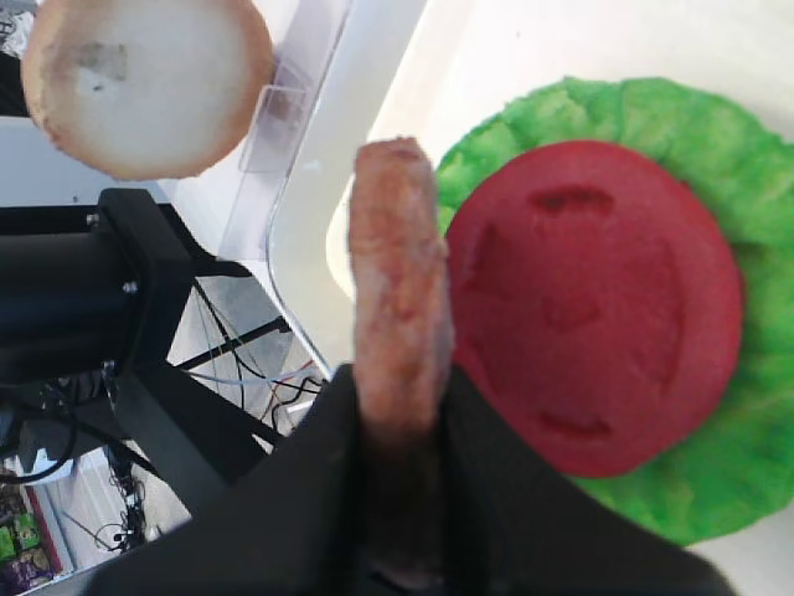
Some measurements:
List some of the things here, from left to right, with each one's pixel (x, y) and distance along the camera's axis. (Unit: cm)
clear plastic holder: [308, 45]; 26.2 cm
white plastic tray: [467, 60]; 20.4 cm
red tomato slice: [597, 306]; 14.7 cm
green lettuce leaf: [737, 471]; 13.4 cm

